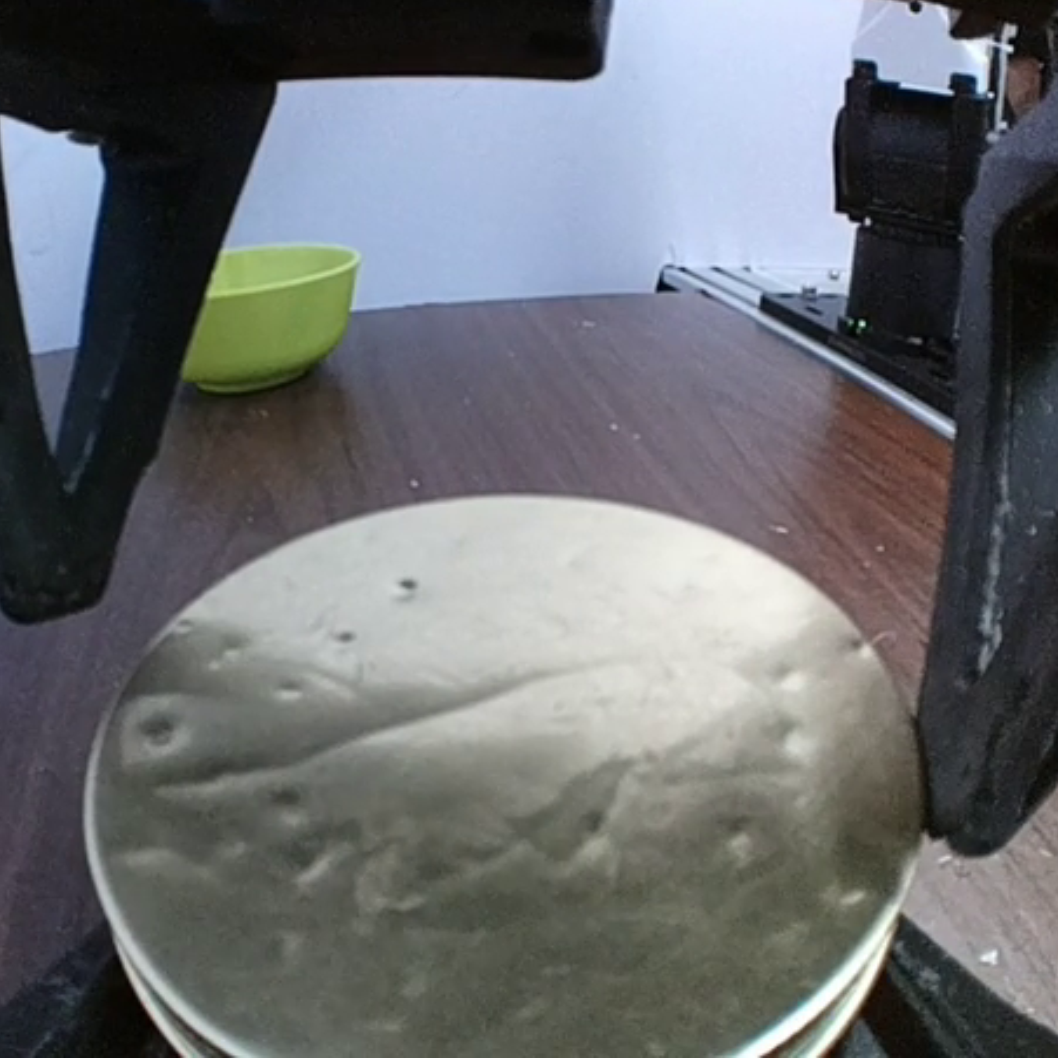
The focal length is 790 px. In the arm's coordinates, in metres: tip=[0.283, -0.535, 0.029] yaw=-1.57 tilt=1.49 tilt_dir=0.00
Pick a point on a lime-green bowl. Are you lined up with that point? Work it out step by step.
Lime-green bowl: pixel (277, 306)
Spot straight below the gripper: (506, 927)
Gap right in the image: about -0.095 m
Gap up in the image: about 0.260 m
Image right, in the arm's axes = (cos(yaw), sin(yaw)) = (cos(-1.57), sin(-1.57)) = (0.001, -1.000)
Image up, in the arm's axes = (-sin(yaw), cos(yaw)) = (1.000, 0.001)
Move = gap right * image right + gap up * image up = -0.095 * (0.001, -1.000) + 0.260 * (1.000, 0.001) = (0.260, 0.095) m
Target = tip + move = (0.283, -0.535) + (0.260, 0.095) = (0.543, -0.440) m
Length of the move = sqrt(0.260^2 + 0.095^2) = 0.277 m
Lined up (within 0.02 m)? 0.277 >= 0.02, so no
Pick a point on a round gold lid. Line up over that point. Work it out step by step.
Round gold lid: pixel (512, 777)
Spot straight below the gripper: (506, 927)
Gap right in the image: about 0.001 m
Gap up in the image: about -0.009 m, ignoring height (the point only appears above the landing spot because of the viewpoint)
Image right, in the arm's axes = (cos(yaw), sin(yaw)) = (cos(-1.57), sin(-1.57)) = (0.001, -1.000)
Image up, in the arm's axes = (-sin(yaw), cos(yaw)) = (1.000, 0.001)
Move = gap right * image right + gap up * image up = 0.001 * (0.001, -1.000) + (-0.009) * (1.000, 0.001) = (-0.009, -0.001) m
Target = tip + move = (0.283, -0.535) + (-0.009, -0.001) = (0.274, -0.536) m
Length of the move = sqrt((-0.009)^2 + (-0.001)^2) = 0.009 m
Lined up before the move (within 0.02 m)? 0.009 < 0.02, so yes
